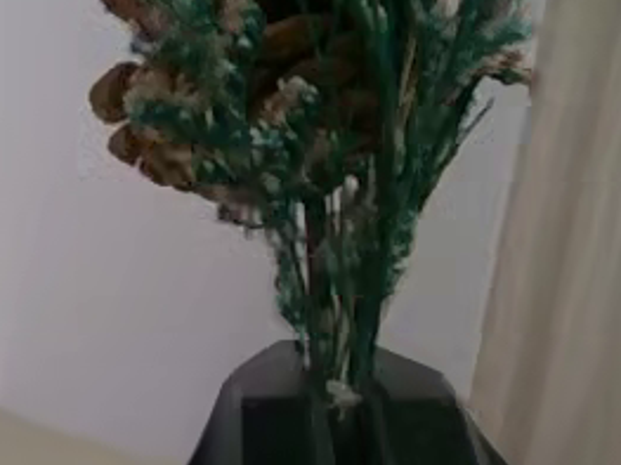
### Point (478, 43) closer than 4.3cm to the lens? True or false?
False.

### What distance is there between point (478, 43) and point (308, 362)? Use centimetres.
About 3.1cm.

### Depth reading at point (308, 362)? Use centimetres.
About 8.2cm.

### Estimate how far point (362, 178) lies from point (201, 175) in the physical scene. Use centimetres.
About 1.5cm.

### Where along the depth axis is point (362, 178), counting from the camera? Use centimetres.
About 8.3cm.

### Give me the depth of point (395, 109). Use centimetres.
About 8.2cm.

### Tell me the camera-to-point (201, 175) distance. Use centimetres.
About 8.8cm.

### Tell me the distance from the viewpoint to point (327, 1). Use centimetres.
About 8.8cm.

